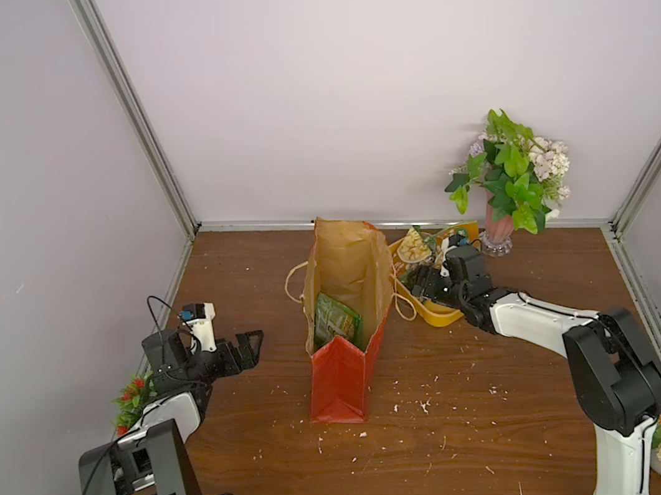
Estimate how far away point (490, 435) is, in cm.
87.6
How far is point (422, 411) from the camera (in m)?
0.905
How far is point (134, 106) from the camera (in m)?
0.970
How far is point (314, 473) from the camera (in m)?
0.838
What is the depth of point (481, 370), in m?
0.964
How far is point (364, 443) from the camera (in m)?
0.867
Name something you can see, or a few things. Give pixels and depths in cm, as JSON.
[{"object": "green plant in pink vase", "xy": [520, 172], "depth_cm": 90.3}]
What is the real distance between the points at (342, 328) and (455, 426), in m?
0.310
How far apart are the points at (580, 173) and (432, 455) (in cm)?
76.8
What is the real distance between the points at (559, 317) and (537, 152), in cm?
45.8
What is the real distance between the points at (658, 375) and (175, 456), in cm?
55.5
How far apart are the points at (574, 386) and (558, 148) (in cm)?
58.4
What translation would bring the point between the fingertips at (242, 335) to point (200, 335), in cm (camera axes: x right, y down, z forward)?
-4.4, -1.7, -10.2
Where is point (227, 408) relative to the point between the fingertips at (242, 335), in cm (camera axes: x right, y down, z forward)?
-3.4, 15.2, 1.3
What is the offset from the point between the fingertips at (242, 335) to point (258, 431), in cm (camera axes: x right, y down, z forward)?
4.1, 18.3, -3.1
